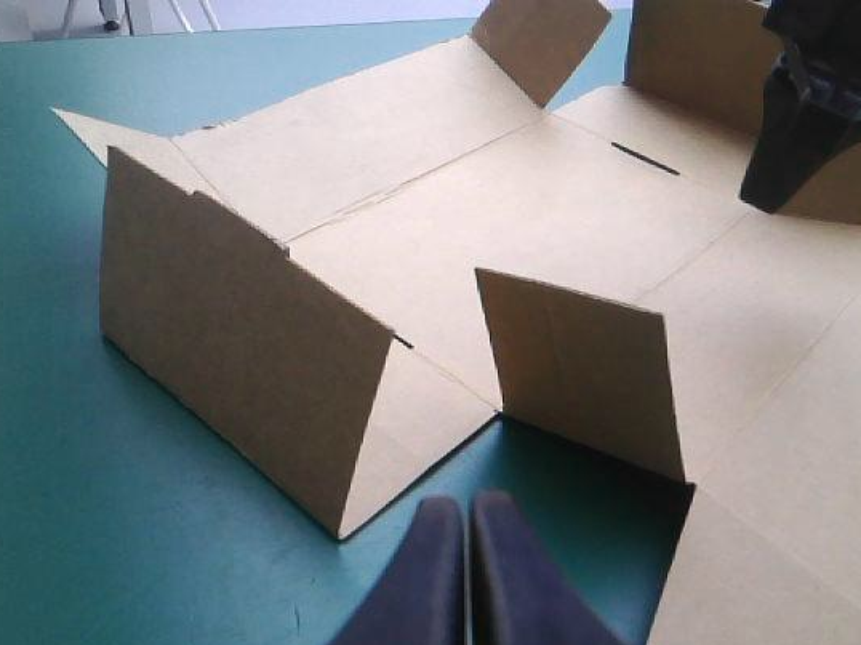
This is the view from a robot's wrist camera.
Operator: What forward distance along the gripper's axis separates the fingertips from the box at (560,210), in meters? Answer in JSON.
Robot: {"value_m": 0.418}
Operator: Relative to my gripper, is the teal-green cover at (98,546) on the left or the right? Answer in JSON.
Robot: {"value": "left"}
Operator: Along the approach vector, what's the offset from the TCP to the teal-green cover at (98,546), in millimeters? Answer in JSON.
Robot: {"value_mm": 164}
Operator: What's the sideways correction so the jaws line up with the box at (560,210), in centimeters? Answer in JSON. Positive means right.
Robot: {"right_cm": 7.0}
